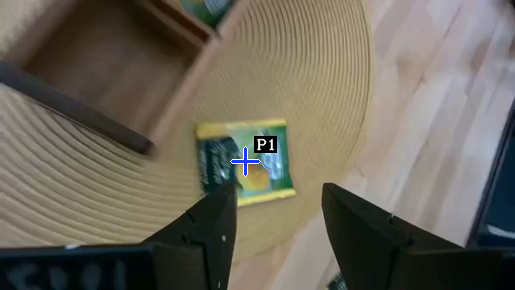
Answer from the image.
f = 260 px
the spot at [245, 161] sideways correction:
left 2.2 centimeters
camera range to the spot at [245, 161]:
20.8 centimeters
